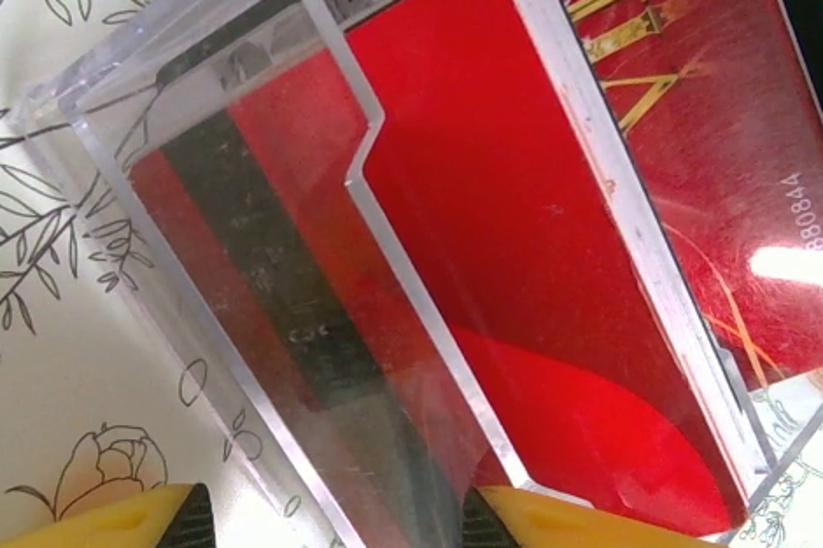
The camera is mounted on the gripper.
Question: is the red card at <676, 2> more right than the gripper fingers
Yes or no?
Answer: yes

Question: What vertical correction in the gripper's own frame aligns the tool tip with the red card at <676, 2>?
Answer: 2.5 inches up

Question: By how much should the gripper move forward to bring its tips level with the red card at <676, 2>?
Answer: around 1.2 inches

